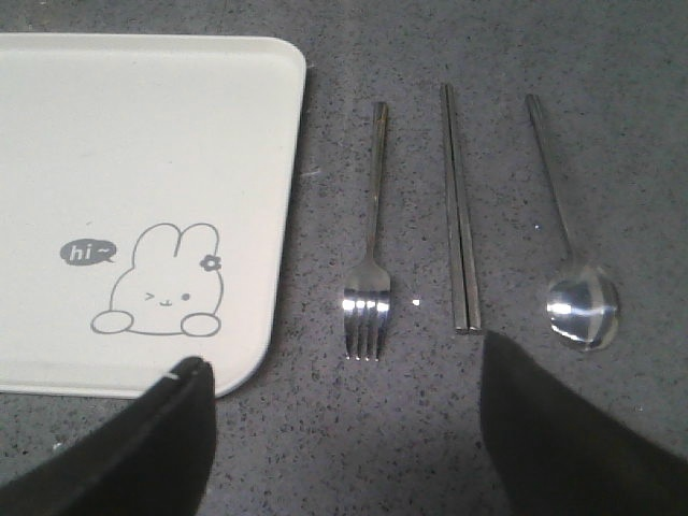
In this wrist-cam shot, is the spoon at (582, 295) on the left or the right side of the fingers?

right

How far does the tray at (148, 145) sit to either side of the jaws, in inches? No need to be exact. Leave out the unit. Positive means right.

-5

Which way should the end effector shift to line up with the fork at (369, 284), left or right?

right

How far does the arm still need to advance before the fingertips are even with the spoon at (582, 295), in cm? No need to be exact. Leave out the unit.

16

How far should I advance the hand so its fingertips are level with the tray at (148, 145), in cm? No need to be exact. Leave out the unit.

25

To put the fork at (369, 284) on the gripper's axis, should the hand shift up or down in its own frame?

down

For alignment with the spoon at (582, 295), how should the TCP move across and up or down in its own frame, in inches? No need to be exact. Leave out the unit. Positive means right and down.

(5, 2)

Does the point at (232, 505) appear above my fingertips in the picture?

no

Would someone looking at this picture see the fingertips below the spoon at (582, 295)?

yes

